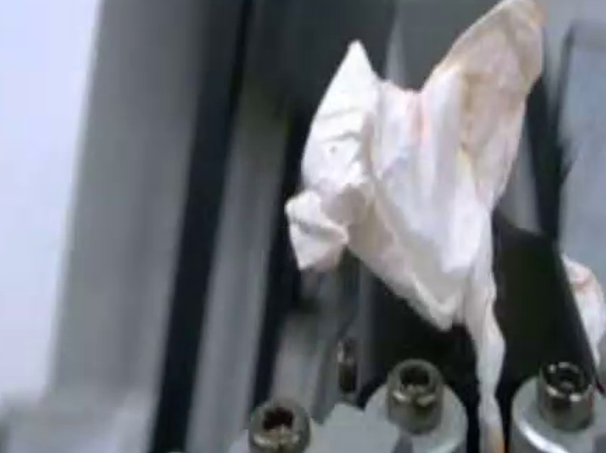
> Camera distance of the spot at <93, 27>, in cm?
71.1
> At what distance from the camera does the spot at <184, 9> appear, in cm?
84.4
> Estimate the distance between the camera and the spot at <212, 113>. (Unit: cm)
81.6
